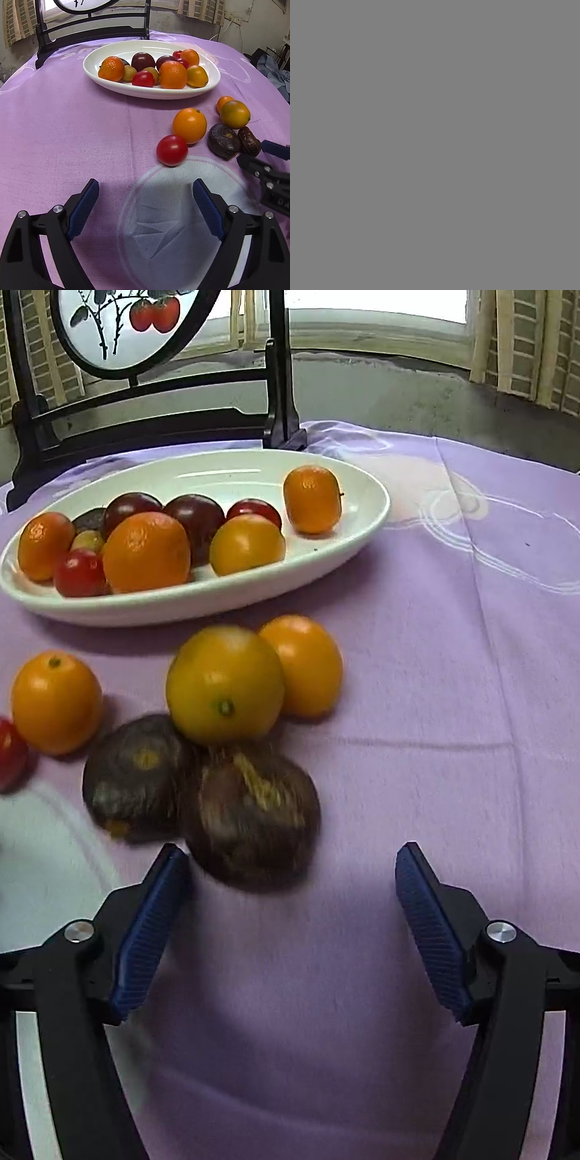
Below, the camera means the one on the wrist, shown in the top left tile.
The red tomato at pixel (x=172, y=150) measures 2.9 centimeters across.
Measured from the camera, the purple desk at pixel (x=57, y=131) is 15.3 centimeters away.
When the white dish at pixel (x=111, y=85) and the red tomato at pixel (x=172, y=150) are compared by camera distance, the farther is the white dish.
